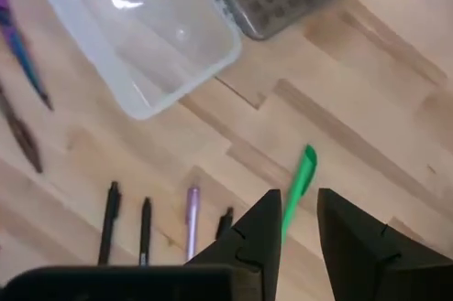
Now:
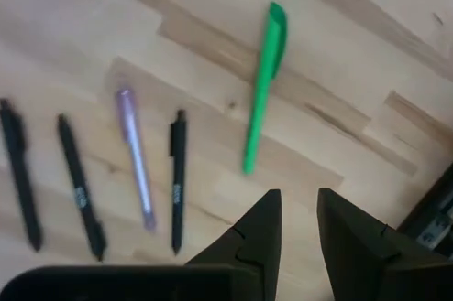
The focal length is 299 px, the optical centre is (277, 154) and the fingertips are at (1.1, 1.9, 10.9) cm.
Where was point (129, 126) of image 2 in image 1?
[192, 214]
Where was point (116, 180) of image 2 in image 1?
[171, 251]
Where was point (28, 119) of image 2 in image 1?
[125, 197]
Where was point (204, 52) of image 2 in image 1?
[255, 170]
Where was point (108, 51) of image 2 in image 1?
[191, 161]
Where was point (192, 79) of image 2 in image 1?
[242, 186]
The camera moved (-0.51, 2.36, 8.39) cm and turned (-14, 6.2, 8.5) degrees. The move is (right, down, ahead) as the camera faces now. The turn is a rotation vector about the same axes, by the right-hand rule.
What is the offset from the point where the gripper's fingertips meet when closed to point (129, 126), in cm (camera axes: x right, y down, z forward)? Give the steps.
Match in image 1: (192, 214)
Lens distortion: small
With the camera's turn undone = (192, 214) rotated by (14, -6.2, -8.5) degrees = (163, 156)
Disparity in x = 163 − 129 = 34 px
Pixels from centre = 163 − 277 = -114 px
Depth = (focal length × move right − pixels from centre × move ahead) / disparity = (299 × (-0.51) − (-114) × 8.39) / 34 = (-152.49 − (-956.46)) / 34 = 803.97 / 34 = 23.6 cm
Right of the camera = (x − centre x) × depth / focal length = (129 − 277) × 23.6 / 299 = -11.7 cm
Down from the camera = (y − centre y) × depth / focal length = (126 − 154) × 23.6 / 299 = -2.2 cm
From the fingertips = (right, down, depth) − fingertips = (-11.7, -2.2, 23.6) − (1.1, 1.9, 10.9) = (-12.8, -4.1, 12.7) cm
Is that point where the fingertips would close? no
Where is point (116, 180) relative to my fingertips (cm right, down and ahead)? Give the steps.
Match in image 1: (171, 251)
Lens distortion: small
With the camera's turn undone = (171, 251) rotated by (14, -6.2, -8.5) degrees = (150, 194)
Disparity in x = 150 − 116 = 34 px
Pixels from centre = 150 − 277 = -127 px
Depth = (focal length × move right − pixels from centre × move ahead) / disparity = (299 × (-0.51) − (-127) × 8.39) / 34 = (-152.49 − (-1065.53)) / 34 = 913.04 / 34 = 26.9 cm
Right of the camera = (x − centre x) × depth / focal length = (116 − 277) × 26.9 / 299 = -14.5 cm
Down from the camera = (y − centre y) × depth / focal length = (180 − 154) × 26.9 / 299 = 2.3 cm
From the fingertips = (right, down, depth) − fingertips = (-14.5, 2.3, 26.9) − (1.1, 1.9, 10.9) = (-15.6, 0.4, 16.0) cm
Is that point where the fingertips would close? no
